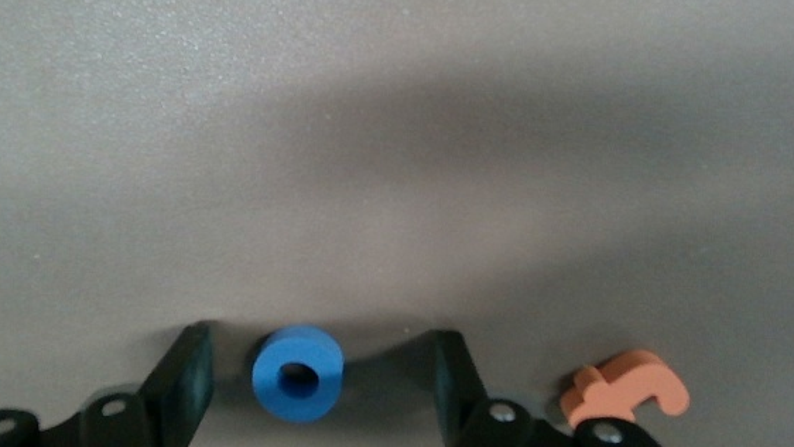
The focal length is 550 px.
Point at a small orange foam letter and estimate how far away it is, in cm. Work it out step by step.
Position in the image: (635, 378)
Opposite edges: (562, 395), (680, 379)
Apparent size = √((680 − 562)² + (395 − 379)²) = 119 px
Actual size ≈ 3.0 cm
Depth = focal length × actual size ÷ apparent size = 550 × 3.0 ÷ 119 = 13.9 cm
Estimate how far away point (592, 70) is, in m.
0.138
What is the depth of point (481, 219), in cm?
14.6
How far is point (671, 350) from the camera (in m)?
0.148
